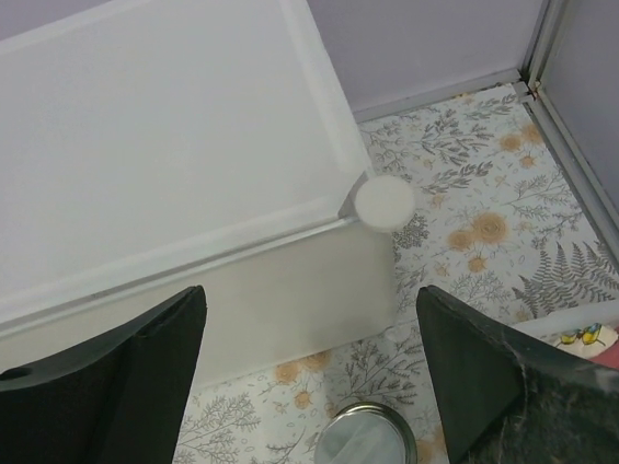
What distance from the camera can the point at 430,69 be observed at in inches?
25.79

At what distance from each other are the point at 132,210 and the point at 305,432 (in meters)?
0.341

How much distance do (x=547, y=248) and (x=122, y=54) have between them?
0.518m

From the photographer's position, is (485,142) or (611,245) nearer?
(611,245)

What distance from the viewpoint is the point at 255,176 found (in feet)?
0.927

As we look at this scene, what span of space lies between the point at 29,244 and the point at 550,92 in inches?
27.69

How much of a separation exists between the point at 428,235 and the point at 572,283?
0.180 meters

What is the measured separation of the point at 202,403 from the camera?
20.96 inches

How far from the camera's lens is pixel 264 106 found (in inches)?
12.16

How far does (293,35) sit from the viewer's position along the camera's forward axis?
33.7 cm

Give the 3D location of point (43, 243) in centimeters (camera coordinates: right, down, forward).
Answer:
(-18.3, 0.8, 29.3)

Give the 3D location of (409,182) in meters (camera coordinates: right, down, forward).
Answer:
(0.143, -0.071, 0.615)

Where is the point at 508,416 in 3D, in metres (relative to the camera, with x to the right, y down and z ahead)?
(0.038, 0.035, 0.079)

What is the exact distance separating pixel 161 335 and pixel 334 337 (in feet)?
1.303

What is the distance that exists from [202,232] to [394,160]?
0.428m

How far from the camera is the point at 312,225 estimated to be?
26.3 centimetres

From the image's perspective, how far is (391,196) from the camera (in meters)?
0.260

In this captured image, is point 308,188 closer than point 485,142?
Yes

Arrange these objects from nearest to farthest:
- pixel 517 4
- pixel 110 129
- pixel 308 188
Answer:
pixel 308 188, pixel 110 129, pixel 517 4

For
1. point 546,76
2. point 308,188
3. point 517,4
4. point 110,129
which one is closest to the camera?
point 308,188

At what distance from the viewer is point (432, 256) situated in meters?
0.559

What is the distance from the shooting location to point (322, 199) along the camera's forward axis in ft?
0.872

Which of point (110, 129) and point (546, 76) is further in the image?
point (546, 76)
